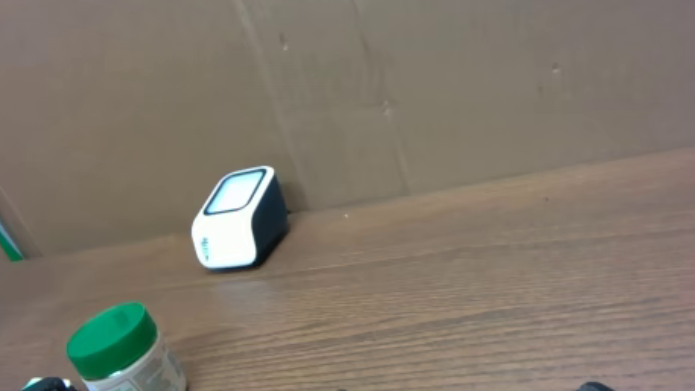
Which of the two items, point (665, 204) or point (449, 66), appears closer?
point (665, 204)

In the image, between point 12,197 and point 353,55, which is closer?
point 353,55

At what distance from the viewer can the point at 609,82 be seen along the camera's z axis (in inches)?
20.96

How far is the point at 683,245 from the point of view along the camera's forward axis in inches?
15.31

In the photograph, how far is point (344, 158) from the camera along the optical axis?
0.661 metres

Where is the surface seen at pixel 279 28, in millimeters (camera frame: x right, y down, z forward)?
(-84, -204, 613)

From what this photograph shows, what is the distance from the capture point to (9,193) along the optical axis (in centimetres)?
92.0

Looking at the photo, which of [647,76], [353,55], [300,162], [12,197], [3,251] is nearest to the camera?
[647,76]

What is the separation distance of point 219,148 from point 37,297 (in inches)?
14.42

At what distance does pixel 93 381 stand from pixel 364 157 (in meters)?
0.409

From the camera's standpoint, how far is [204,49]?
65.6 centimetres

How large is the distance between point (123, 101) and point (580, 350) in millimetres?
683

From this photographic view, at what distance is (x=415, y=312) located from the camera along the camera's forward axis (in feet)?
1.368

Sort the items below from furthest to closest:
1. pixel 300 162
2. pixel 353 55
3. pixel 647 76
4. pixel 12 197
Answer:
1. pixel 12 197
2. pixel 300 162
3. pixel 353 55
4. pixel 647 76

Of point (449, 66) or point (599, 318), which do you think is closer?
point (599, 318)

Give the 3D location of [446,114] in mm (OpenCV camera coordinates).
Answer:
(117, -95, 596)

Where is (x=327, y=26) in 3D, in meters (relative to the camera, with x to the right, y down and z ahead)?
(-0.024, -0.198, 0.594)

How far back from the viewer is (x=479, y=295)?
1.345 ft

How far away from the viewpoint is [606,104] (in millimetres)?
542

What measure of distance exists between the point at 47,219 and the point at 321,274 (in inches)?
26.44

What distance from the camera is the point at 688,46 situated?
49.9 cm

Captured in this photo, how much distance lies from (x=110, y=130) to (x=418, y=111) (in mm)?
487

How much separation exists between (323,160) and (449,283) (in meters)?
0.292
